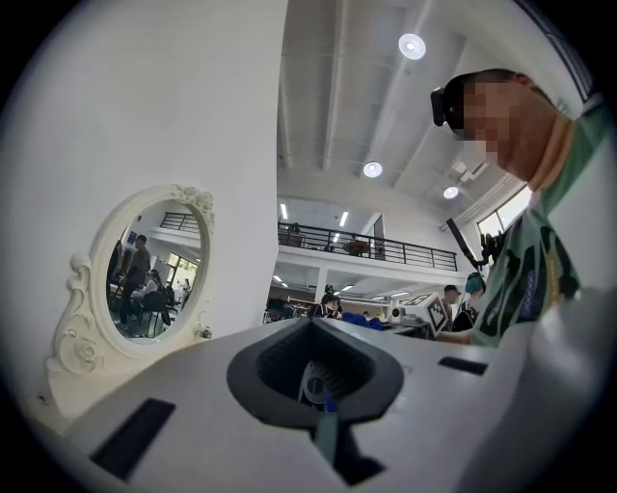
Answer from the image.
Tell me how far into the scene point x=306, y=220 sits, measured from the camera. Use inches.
231.7 inches

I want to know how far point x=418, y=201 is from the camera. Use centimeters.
498.5 centimeters

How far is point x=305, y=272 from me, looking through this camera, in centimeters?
417.8 centimeters

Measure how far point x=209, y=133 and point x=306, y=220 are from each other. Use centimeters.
542.8 centimeters

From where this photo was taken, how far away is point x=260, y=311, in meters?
1.662 meters

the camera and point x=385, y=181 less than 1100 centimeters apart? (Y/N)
Y

